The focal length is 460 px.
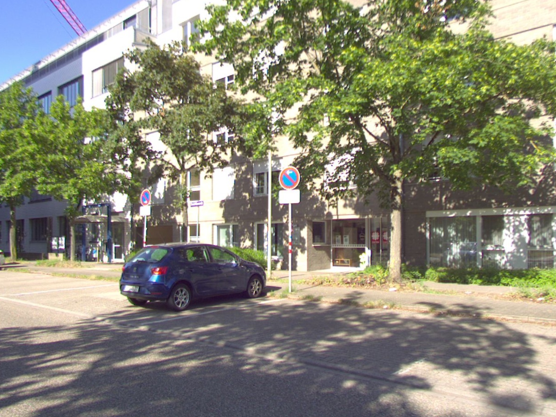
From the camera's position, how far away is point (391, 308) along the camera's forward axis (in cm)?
980

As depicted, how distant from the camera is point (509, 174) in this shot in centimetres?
1053

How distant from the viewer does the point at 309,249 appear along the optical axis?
839 inches

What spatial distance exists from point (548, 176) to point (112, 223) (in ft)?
81.1

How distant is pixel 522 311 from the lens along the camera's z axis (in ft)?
28.0

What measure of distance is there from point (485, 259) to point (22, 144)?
22.0 m

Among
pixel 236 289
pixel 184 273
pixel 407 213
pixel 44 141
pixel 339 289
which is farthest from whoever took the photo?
pixel 44 141

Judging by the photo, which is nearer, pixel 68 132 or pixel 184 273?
pixel 184 273

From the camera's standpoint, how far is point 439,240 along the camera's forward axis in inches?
701

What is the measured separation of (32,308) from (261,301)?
5504 mm

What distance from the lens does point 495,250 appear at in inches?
651

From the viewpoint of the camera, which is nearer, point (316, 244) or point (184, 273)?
point (184, 273)

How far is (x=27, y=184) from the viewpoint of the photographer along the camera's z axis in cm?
2178

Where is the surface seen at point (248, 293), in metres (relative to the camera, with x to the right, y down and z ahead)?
(-0.75, 2.07, 11.48)

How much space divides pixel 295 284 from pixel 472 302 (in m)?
5.53

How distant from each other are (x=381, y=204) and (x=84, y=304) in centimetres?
1009

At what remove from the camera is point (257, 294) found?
11770 millimetres

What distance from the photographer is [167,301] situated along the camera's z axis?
9.48m

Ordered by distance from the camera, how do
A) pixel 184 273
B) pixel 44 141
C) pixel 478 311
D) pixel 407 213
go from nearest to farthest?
pixel 478 311 < pixel 184 273 < pixel 407 213 < pixel 44 141

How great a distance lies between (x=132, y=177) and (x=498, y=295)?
2495 centimetres

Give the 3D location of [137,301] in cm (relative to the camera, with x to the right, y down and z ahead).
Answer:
(-324, 207, 1047)

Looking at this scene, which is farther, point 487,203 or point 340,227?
point 340,227

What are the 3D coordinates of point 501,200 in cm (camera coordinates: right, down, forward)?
(760, -26, 1602)
